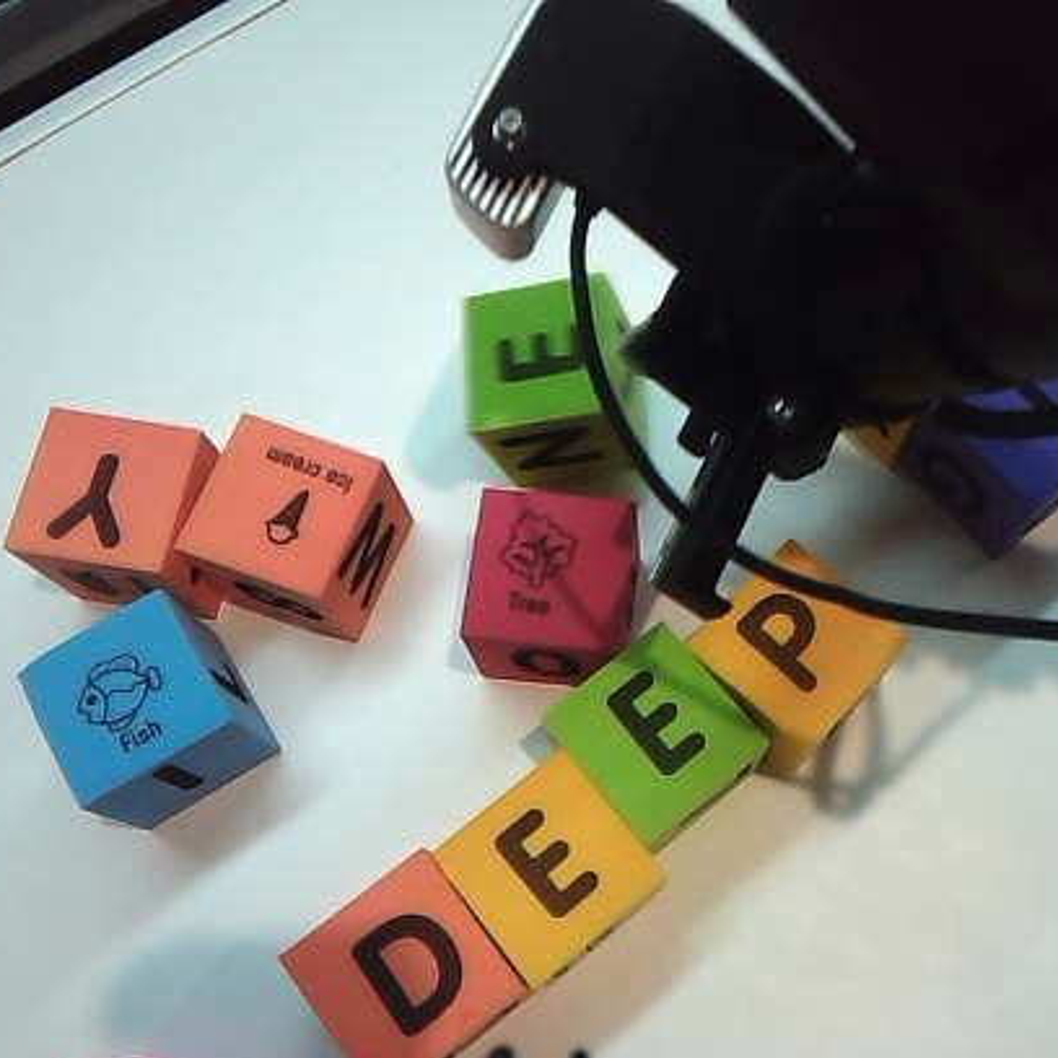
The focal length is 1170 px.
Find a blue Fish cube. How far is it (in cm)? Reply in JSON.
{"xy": [146, 709], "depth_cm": 35.8}
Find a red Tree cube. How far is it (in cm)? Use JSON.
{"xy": [556, 584], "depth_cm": 36.9}
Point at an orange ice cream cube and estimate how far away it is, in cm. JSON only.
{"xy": [299, 519], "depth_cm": 37.6}
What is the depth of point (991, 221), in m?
0.20
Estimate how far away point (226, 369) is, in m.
0.45
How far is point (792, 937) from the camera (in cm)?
38.7
